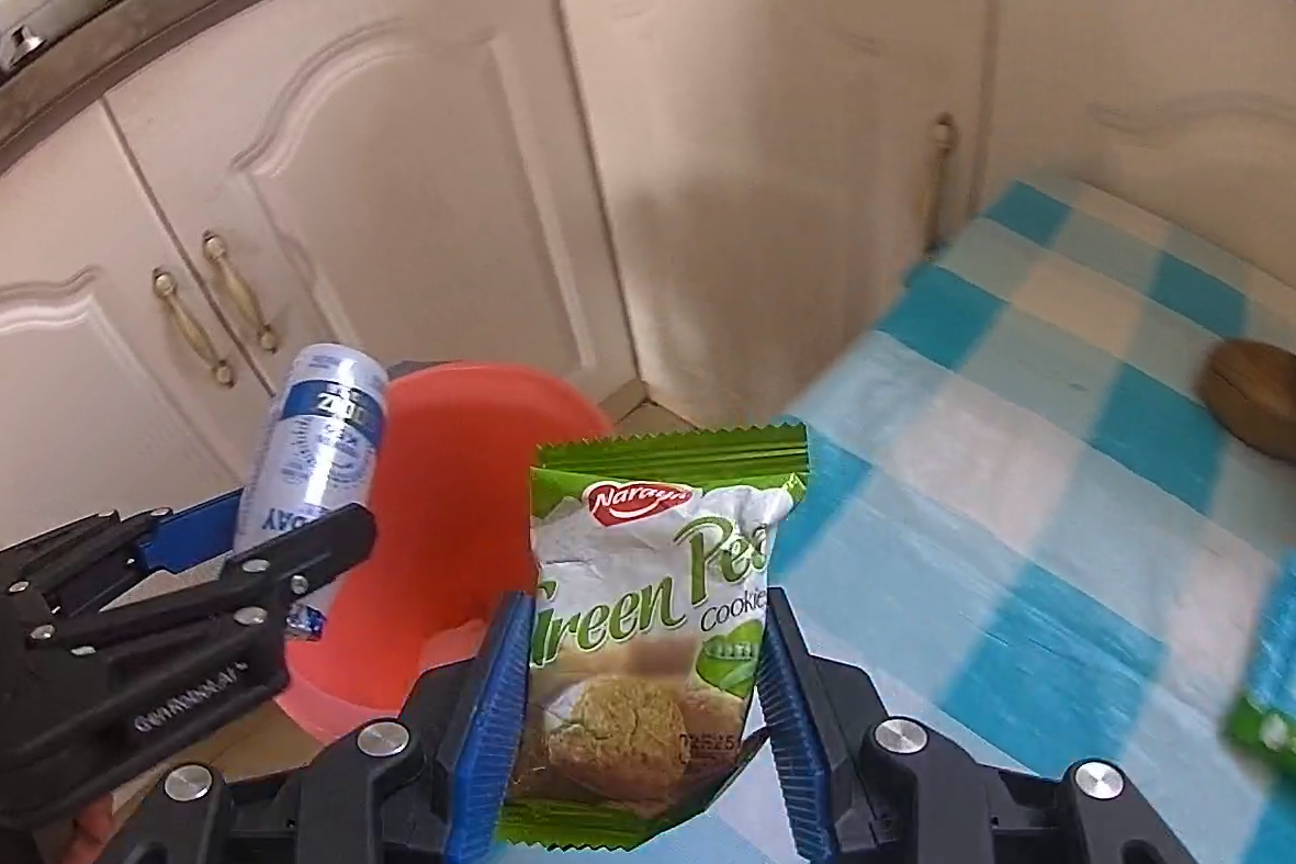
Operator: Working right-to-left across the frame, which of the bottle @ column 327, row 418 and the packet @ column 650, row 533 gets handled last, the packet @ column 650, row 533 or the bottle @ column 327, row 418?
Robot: the bottle
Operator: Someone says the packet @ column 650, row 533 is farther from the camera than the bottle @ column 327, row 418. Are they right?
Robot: no
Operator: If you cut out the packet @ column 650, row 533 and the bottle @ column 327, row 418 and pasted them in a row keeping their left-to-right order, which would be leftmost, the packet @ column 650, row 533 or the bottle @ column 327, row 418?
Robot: the bottle
